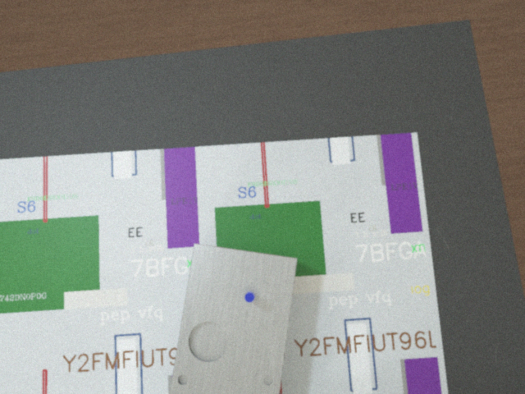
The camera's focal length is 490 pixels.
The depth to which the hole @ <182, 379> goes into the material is 0.6 cm.
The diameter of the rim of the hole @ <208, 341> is 3.9 cm.
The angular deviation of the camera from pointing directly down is 9 deg.
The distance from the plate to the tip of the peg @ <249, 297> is 3.0 cm.
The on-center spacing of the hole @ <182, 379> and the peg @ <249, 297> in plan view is 10.4 cm.
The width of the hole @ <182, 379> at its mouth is 1.0 cm.
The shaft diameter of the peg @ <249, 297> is 0.9 cm.
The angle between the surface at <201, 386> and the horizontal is 0 deg.
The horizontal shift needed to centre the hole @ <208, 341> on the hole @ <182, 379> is 4.4 cm.
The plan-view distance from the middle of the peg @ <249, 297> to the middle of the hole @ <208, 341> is 6.1 cm.
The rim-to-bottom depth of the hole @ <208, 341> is 0.7 cm.
